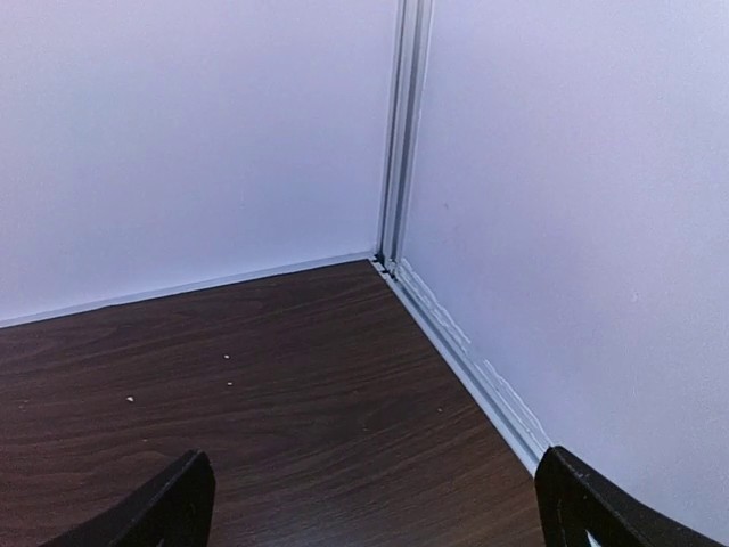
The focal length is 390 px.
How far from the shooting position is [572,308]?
0.306 metres

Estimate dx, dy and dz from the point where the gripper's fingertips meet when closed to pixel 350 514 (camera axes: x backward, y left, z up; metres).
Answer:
(-0.167, 0.017, -0.134)

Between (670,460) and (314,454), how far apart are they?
0.972 feet

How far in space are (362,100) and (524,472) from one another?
45.2cm

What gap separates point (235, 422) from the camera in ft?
1.048

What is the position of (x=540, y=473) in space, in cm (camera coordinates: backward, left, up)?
(-9.1, -4.8, -5.7)

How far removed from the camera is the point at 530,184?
0.331 m

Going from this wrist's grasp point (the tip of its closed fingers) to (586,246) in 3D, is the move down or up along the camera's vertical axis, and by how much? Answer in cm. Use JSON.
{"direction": "up", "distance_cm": 7.5}

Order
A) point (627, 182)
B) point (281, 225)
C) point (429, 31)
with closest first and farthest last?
point (627, 182)
point (429, 31)
point (281, 225)

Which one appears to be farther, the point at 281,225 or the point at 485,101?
the point at 281,225

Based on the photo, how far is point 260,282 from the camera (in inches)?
19.60

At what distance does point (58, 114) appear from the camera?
0.308m

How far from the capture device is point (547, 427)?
0.342m

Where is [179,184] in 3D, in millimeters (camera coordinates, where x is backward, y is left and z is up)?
(-417, 228, 104)

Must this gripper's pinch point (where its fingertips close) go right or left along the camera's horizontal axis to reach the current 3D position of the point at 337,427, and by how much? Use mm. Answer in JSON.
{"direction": "left", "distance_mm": 31}

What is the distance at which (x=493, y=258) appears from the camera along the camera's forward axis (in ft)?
1.310

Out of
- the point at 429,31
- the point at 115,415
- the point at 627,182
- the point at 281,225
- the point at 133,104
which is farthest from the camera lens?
the point at 281,225

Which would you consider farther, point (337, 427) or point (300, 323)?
point (300, 323)

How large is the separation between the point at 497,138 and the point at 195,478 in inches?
14.78

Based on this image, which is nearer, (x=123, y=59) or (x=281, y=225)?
(x=123, y=59)

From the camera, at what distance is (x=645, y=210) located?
22.7 centimetres

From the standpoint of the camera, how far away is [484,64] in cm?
34.9

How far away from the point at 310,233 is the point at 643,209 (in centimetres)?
40.8

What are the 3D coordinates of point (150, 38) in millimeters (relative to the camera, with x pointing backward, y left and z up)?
(-316, 235, 250)

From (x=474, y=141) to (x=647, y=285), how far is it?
0.778 ft

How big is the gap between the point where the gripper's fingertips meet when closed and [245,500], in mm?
232

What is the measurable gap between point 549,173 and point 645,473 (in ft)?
0.896
